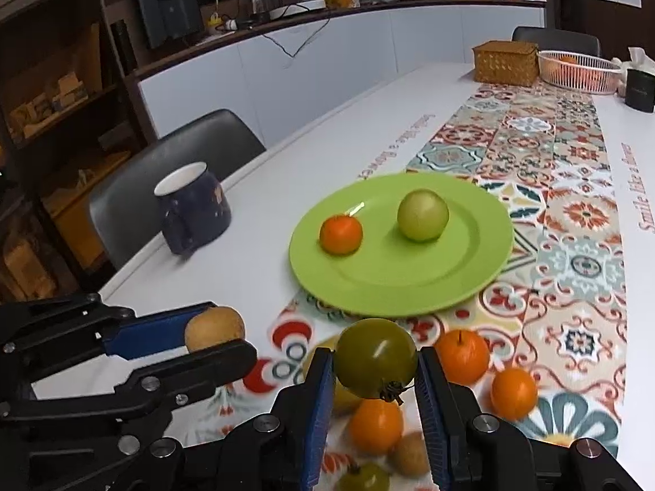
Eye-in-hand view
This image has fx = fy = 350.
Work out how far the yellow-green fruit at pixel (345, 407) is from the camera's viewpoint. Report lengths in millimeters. About 212 millimeters.
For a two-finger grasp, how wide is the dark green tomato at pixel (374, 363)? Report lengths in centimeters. Best guess: 2.7 centimeters.
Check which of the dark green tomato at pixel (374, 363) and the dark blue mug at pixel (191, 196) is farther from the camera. I'd go with the dark blue mug.
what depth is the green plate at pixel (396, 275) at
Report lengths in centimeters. Looks like 31.5 centimeters.
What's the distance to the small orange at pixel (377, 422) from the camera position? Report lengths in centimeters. It's 19.2 centimeters away.
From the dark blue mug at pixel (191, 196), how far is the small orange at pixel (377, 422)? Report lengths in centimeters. 33.1 centimeters
